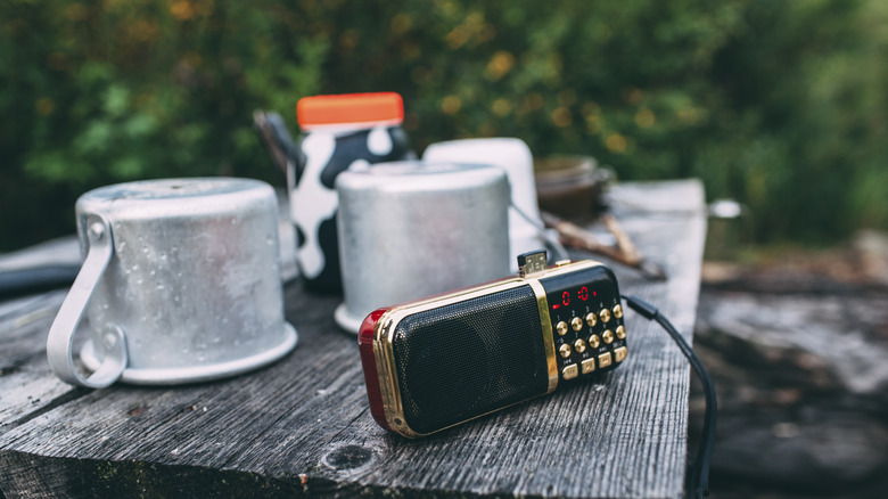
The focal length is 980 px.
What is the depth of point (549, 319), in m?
0.509
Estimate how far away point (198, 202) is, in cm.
54.0
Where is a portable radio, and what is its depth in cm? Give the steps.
Location: (490, 345)
Endpoints: (367, 386), (617, 302)
Span in the image = √((617 - 367)² + (386 - 302)²) = 264 px
Physical span ≈ 13.2 cm
Distance = focal length · physical span / span in the image = 980 · 13.2 / 264 = 49.0 cm
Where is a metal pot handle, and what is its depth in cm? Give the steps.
Location: (76, 312)
Endpoints: (81, 385), (97, 214)
Span in the image = √((97 - 81)² + (385 - 214)²) = 172 px
Physical span ≈ 9.2 cm
Distance = focal length · physical span / span in the image = 980 · 9.2 / 172 = 52.4 cm
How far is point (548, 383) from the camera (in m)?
0.513
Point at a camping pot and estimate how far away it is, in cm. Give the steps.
Location: (174, 283)
Endpoints: (47, 353), (277, 226)
Span in the image = √((277 - 47)² + (353 - 226)²) = 263 px
Physical span ≈ 14.6 cm
Distance = focal length · physical span / span in the image = 980 · 14.6 / 263 = 54.4 cm
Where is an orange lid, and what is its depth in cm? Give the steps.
Location: (350, 108)
Endpoints: (296, 112), (403, 106)
Span in the image = √((403 - 296)² + (112 - 106)²) = 107 px
Physical span ≈ 7.5 cm
Distance = focal length · physical span / span in the image = 980 · 7.5 / 107 = 68.7 cm
